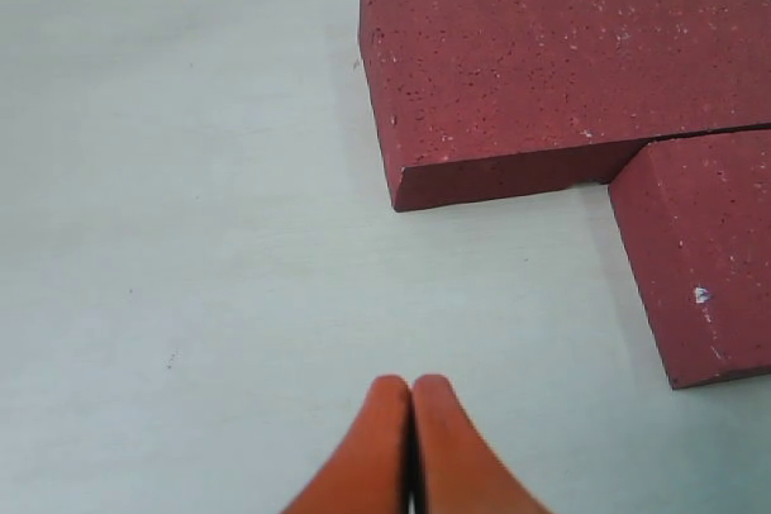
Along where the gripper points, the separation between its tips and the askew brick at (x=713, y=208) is 196 millimetres.
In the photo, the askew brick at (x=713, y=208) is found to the right of the gripper.
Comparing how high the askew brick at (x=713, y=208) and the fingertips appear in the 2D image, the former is higher.
